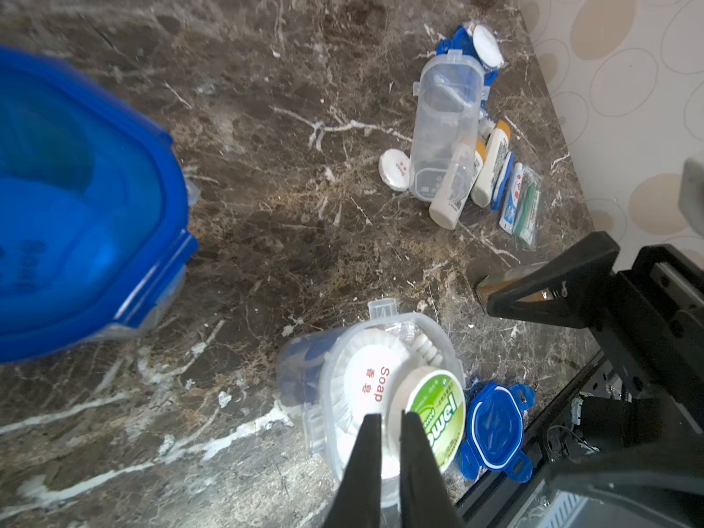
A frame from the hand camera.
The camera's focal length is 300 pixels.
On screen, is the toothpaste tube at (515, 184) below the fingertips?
no
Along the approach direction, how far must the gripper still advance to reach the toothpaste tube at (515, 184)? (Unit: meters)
0.381 m
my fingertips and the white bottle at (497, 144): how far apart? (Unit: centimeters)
40.2 cm
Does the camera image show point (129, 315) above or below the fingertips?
above
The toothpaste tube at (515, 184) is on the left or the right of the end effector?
right
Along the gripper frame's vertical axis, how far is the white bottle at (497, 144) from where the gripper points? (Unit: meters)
up by 0.042 m
